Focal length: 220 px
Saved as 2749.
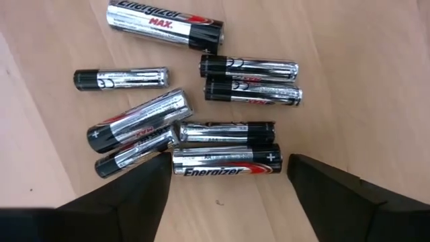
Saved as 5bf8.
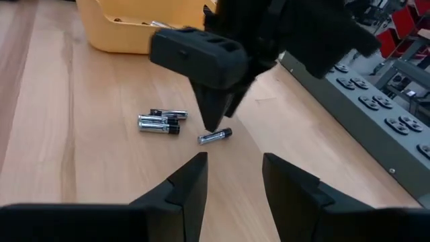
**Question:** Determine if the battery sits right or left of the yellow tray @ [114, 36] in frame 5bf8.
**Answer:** right

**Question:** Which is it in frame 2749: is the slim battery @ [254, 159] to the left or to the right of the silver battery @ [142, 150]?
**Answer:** right

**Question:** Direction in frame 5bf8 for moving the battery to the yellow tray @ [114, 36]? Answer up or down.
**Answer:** up

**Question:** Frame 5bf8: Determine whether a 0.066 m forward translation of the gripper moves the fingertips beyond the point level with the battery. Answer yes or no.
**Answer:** no

